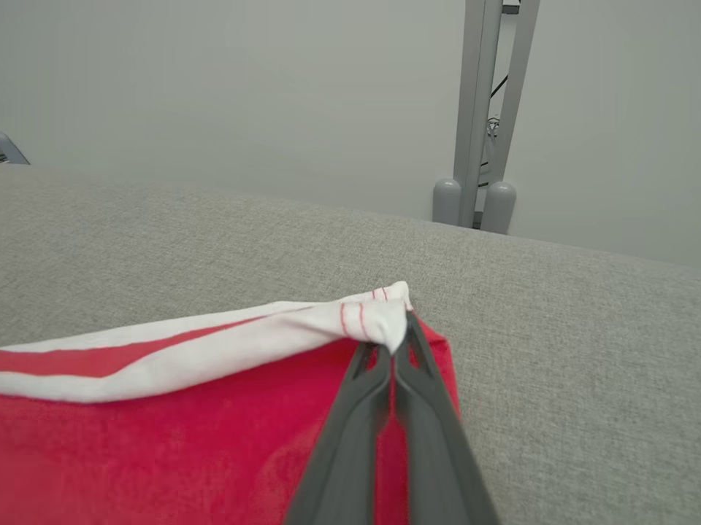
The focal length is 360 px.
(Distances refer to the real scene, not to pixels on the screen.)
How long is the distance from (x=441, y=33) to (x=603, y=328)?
358 mm

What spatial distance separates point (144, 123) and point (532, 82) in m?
0.613

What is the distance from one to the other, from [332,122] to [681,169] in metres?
0.425

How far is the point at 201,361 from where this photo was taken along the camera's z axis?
12.8 cm

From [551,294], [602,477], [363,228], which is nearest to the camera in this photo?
[602,477]

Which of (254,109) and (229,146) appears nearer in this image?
(254,109)

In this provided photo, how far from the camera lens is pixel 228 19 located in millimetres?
476

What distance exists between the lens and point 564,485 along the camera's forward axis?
10.9 centimetres

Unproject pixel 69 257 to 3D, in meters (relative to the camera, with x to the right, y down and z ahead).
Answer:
(-0.176, -0.002, 0.242)

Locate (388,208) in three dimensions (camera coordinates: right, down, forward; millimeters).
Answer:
(59, -83, 564)

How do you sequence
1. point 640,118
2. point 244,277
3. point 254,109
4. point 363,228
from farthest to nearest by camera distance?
point 254,109
point 640,118
point 363,228
point 244,277

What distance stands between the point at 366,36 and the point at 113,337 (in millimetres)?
400

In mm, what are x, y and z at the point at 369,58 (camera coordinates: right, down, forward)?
(23, -237, 435)

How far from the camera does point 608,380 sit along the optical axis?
135 mm

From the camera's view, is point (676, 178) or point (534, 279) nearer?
point (534, 279)

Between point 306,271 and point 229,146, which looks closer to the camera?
point 306,271

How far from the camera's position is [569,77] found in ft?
1.201

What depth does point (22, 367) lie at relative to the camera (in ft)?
0.499

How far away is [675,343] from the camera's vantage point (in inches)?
5.73

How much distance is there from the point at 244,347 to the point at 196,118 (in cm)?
58.0

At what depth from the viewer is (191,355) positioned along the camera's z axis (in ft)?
0.427

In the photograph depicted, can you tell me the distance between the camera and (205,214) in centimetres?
27.2

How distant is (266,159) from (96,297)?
43.5cm
